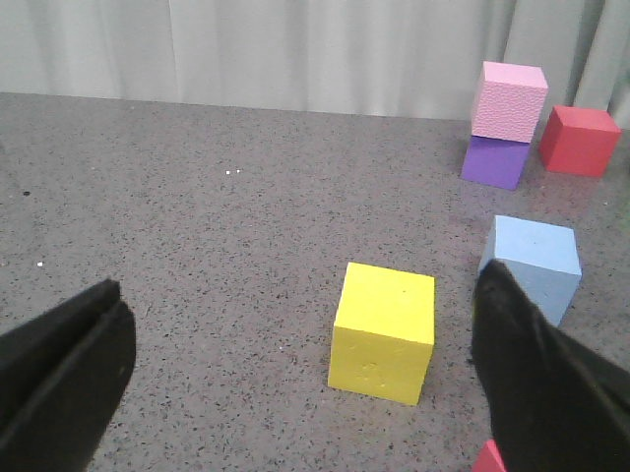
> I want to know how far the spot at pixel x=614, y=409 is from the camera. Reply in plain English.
The scene depth at the spot at pixel x=614, y=409 is 6.4 cm.
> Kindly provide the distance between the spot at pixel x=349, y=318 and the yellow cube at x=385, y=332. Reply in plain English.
Measured point to point, the spot at pixel x=349, y=318 and the yellow cube at x=385, y=332 are 2.3 cm apart.
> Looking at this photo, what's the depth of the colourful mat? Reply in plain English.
There isn't a colourful mat in this view.
